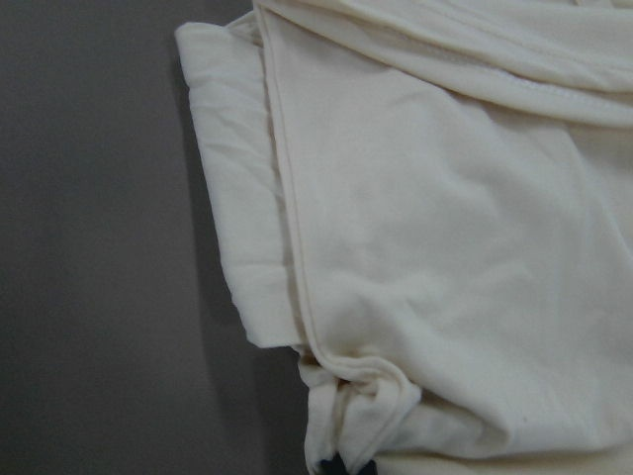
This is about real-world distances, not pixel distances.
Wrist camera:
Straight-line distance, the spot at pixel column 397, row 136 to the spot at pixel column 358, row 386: 4.0 inches.
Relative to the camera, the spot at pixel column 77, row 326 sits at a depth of 6.8 inches.
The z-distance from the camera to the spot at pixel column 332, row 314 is 6.2 inches.
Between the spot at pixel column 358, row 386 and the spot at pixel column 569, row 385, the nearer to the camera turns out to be the spot at pixel column 358, row 386.
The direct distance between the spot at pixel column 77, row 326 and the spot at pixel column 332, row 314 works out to 3.8 inches.
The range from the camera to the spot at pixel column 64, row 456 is 6.4 inches.
